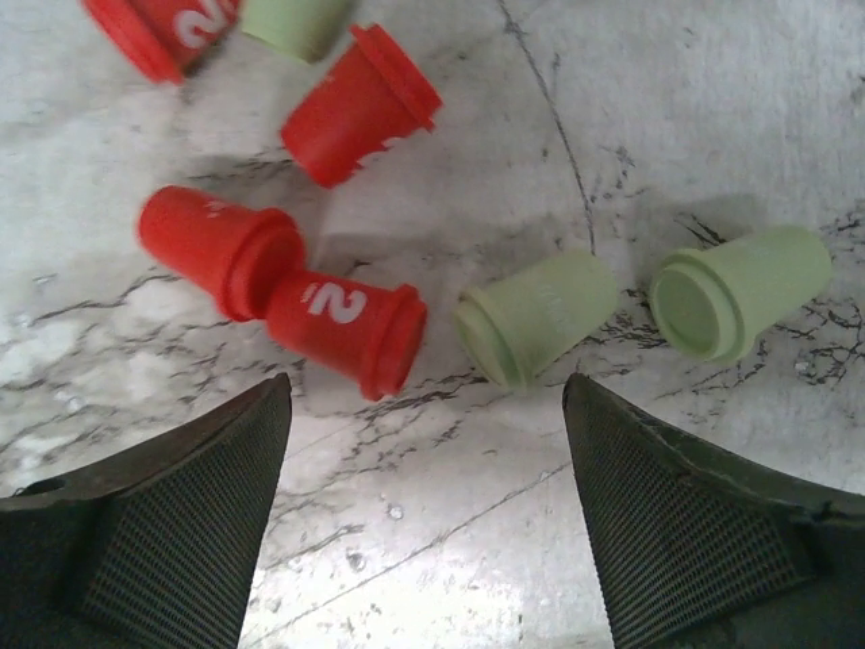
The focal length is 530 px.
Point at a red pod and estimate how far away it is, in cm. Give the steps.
Position in the image: (373, 98)
Edges: (296, 160), (411, 61)
Span in the image = sqrt((411 - 296)**2 + (160 - 61)**2) = 152 px
Real span ~ 4.3 cm
Depth = focal length * real span / span in the image = 530 * 4.3 / 152 = 15.0 cm
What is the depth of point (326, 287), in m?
0.156
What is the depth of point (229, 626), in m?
0.105
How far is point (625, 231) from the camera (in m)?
0.177
